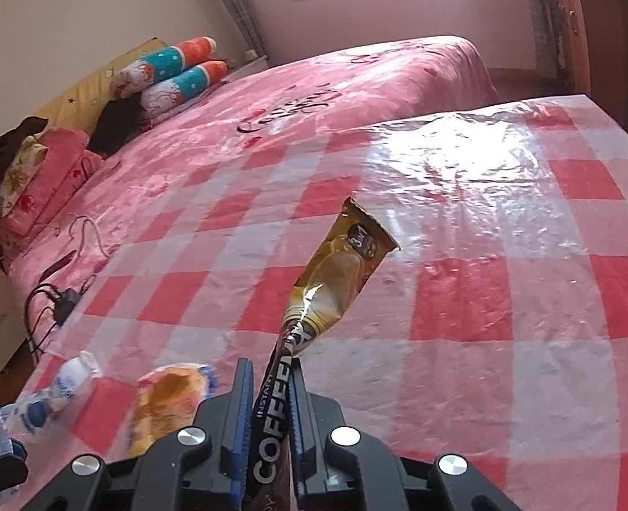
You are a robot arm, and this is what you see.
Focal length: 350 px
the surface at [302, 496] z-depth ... 6 centimetres
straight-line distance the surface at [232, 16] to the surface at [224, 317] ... 312 centimetres
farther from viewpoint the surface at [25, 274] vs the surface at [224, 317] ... The surface at [25, 274]
